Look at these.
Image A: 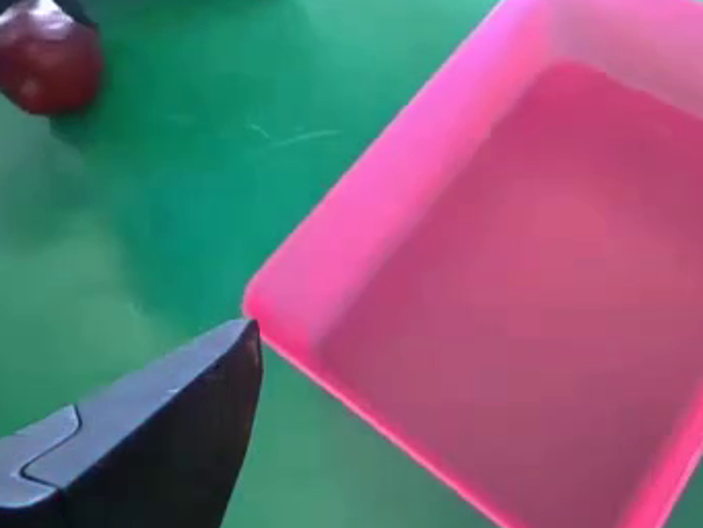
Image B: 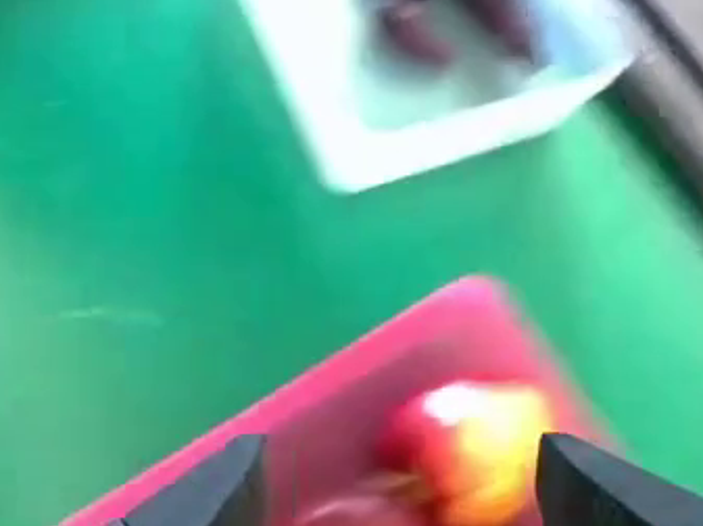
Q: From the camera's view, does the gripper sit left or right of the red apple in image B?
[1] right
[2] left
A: 2
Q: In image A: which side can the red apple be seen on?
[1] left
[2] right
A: 1
